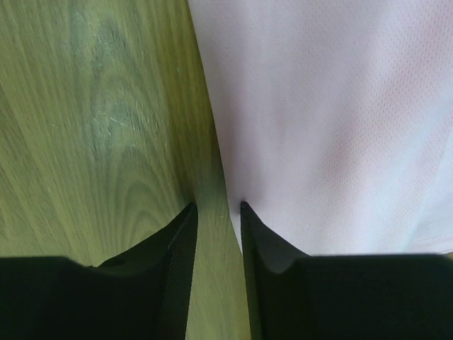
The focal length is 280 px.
Looking down from my wrist, is the pink cloth at pixel (330, 92) off to my left? Yes or no?

No.

